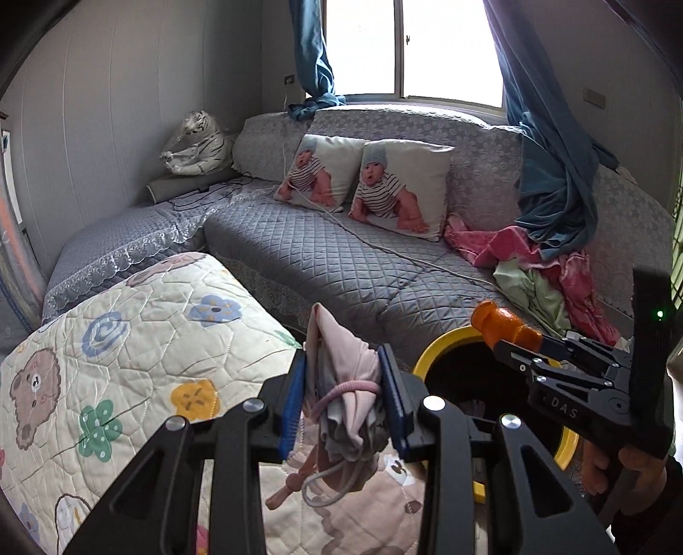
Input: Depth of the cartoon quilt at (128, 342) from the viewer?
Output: 29.7 cm
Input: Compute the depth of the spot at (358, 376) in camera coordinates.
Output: 10.2 cm
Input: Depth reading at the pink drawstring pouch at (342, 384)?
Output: 9.8 cm
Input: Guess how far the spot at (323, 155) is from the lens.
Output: 107.9 cm
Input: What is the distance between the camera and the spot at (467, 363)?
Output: 38.1 cm
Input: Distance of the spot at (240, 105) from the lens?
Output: 175.8 cm
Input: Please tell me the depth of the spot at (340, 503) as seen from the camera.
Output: 16.7 cm
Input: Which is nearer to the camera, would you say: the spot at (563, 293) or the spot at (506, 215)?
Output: the spot at (563, 293)
